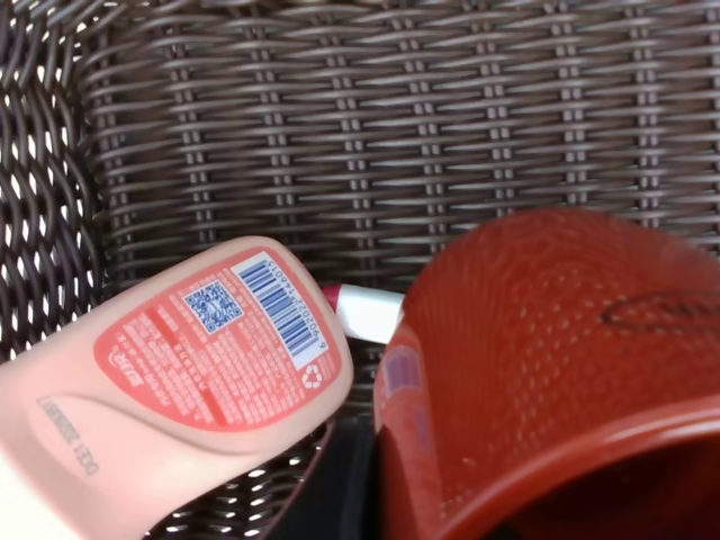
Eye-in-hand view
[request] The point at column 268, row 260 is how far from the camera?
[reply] Depth: 174 millimetres.
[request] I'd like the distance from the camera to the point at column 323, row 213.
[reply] Looks like 199 millimetres.
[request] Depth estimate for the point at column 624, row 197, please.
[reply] Depth: 193 millimetres.
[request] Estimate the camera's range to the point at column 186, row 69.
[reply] Depth: 194 millimetres.
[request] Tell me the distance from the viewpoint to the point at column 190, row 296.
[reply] Depth: 158 millimetres.
